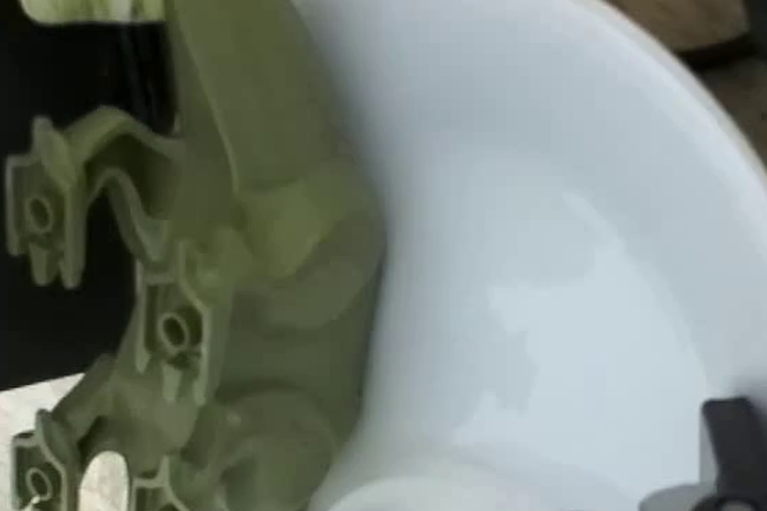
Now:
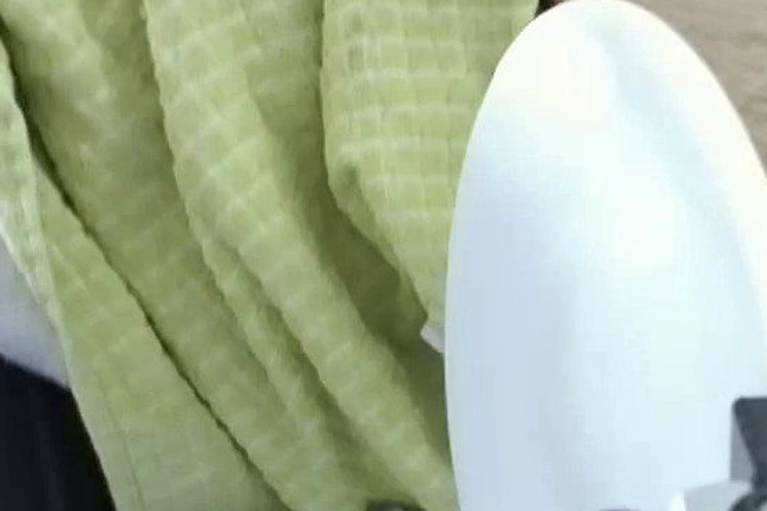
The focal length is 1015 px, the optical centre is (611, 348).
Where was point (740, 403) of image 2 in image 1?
moved
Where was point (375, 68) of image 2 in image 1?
out of view
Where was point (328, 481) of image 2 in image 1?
out of view
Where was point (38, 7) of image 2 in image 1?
out of view
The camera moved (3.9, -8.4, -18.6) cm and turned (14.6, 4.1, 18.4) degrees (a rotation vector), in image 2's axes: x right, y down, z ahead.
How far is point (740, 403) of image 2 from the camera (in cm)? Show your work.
Same point in image 1: it moved, so can't triangulate
Depth ≈ 16.5 cm
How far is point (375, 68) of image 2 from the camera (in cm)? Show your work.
Same point in image 1: out of view, so can't triangulate
Depth ≈ 29.8 cm
